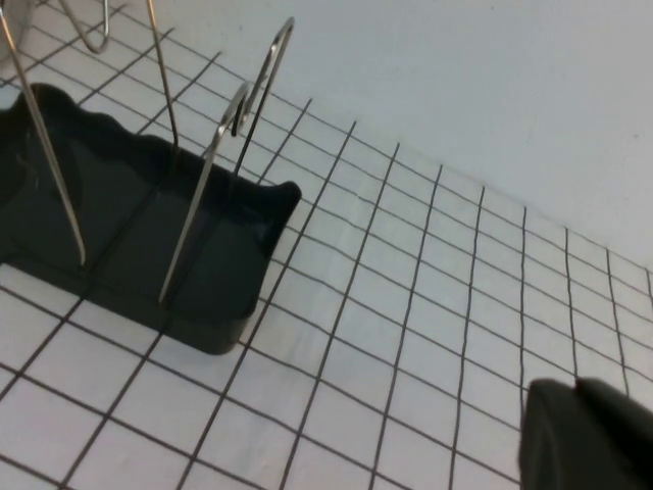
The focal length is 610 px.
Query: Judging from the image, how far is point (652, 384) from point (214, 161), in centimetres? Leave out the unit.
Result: 41.1
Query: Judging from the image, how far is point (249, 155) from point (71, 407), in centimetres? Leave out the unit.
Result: 26.9
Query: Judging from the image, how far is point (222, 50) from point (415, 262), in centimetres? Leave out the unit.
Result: 28.7
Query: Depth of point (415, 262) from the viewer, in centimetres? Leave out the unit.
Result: 50.7
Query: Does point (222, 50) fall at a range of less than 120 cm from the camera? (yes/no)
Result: Yes
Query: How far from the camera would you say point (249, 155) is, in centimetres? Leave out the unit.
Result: 51.5
